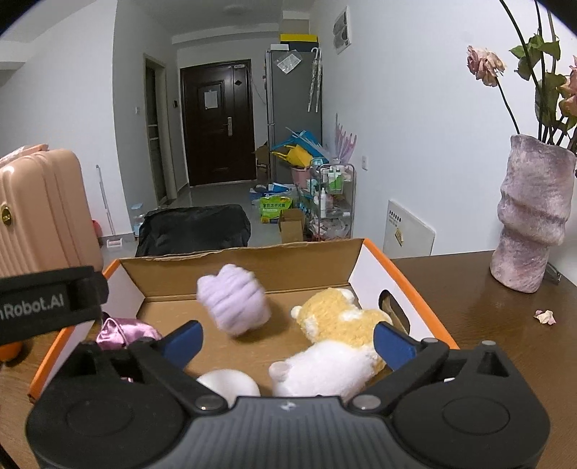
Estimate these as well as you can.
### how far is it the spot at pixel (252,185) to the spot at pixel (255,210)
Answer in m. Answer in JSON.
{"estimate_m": 1.28}

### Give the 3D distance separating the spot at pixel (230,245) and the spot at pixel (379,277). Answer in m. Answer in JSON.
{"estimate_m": 0.83}

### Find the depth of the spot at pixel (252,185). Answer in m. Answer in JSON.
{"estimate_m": 4.12}

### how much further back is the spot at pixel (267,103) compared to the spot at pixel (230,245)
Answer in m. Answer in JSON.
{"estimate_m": 1.35}

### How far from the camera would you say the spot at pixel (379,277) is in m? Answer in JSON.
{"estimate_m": 0.29}

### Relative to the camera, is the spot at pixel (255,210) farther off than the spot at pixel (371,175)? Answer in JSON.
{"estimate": true}

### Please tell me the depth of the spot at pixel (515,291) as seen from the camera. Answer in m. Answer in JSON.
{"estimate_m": 0.32}

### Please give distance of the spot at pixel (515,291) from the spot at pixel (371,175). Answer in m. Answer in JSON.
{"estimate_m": 1.32}

